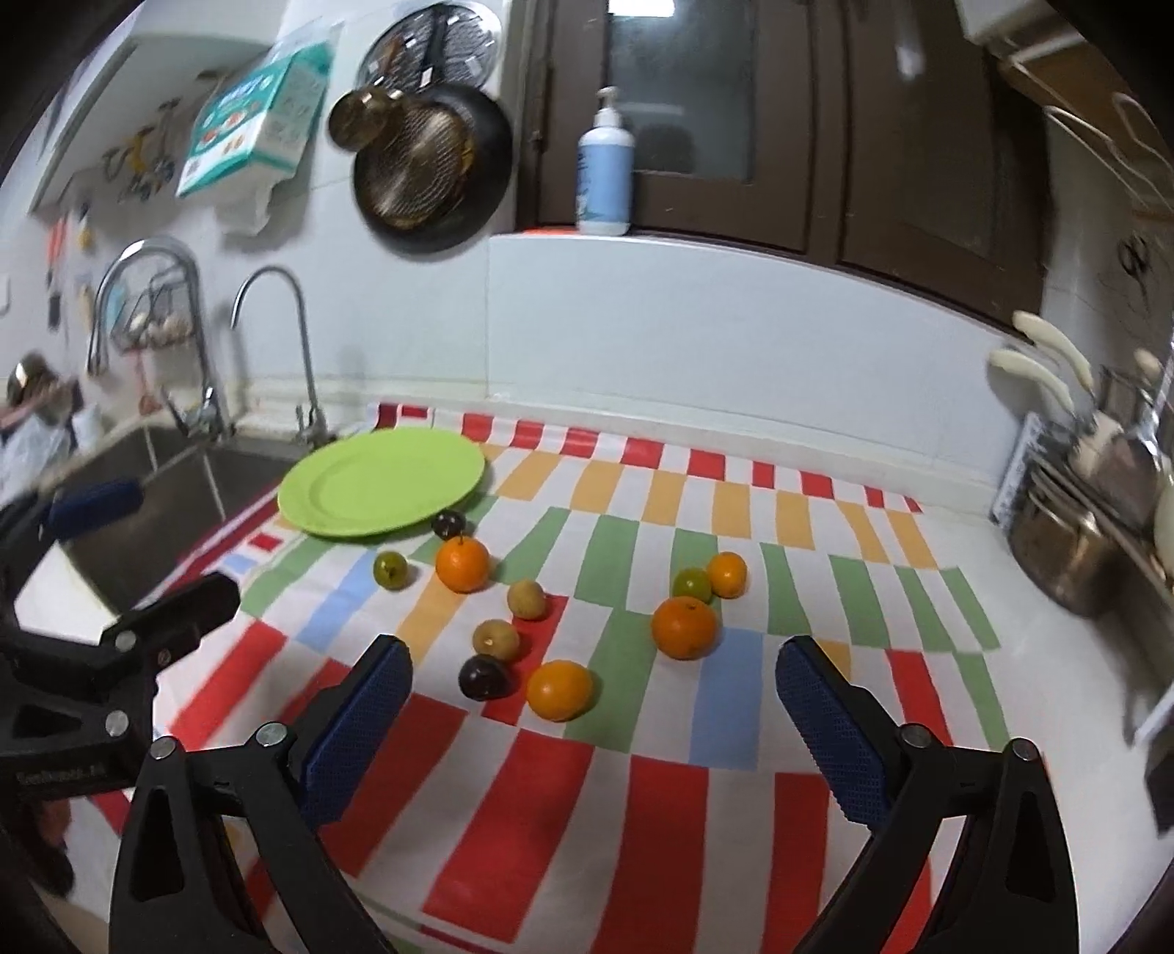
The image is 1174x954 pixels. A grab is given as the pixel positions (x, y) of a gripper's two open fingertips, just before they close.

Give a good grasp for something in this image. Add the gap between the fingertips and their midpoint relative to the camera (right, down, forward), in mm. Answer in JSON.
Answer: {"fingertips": [[412, 579], [514, 565]], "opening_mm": 77, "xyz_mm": [-95, 49, 317]}

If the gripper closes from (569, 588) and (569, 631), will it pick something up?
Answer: No

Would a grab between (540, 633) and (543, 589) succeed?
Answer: Yes

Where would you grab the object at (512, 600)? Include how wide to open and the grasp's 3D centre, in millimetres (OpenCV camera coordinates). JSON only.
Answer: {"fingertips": [[484, 607], [572, 608]], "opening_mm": 59, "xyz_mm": [-45, 69, 296]}

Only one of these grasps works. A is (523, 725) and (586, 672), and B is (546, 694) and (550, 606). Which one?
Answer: A

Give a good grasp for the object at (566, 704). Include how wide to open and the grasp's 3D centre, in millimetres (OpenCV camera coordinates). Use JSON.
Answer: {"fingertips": [[496, 711], [620, 686]], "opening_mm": 72, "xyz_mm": [-19, 108, 234]}

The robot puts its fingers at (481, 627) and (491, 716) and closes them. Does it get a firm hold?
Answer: Yes

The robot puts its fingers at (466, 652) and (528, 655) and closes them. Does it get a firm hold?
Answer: Yes

